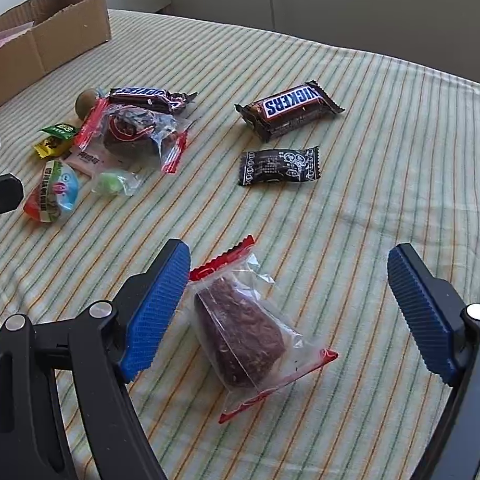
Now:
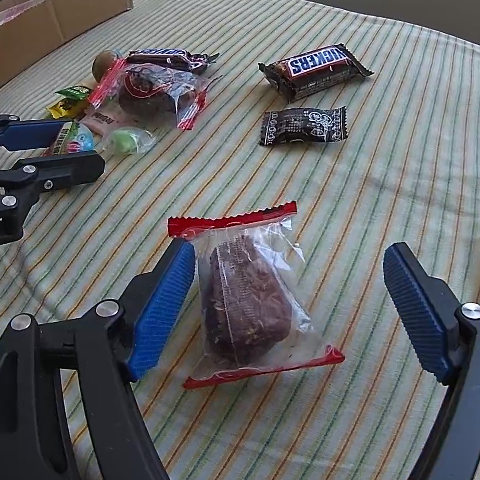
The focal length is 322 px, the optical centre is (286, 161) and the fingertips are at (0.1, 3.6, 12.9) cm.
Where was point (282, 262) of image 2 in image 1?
[265, 298]
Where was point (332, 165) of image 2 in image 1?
[306, 204]
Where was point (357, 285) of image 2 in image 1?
[333, 313]
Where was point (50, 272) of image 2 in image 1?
[50, 309]
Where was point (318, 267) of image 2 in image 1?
[297, 299]
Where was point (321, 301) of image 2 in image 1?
[302, 327]
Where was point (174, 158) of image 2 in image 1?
[160, 198]
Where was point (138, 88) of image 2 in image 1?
[123, 131]
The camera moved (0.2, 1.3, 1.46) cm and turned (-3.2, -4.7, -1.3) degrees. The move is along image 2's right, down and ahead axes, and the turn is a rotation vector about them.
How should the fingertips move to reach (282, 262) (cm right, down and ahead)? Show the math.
Same point in image 1: (265, 298)
Lens distortion: too large to triangulate
Estimated depth ≈ 11.6 cm
Right of the camera ≈ -0.1 cm
Down from the camera ≈ 3.8 cm
Offset = (right, down, depth) − fingertips = (-0.1, 3.8, 11.6) − (0.1, 3.6, 12.9) = (-0.2, 0.2, -1.3) cm
Between the fingers? yes
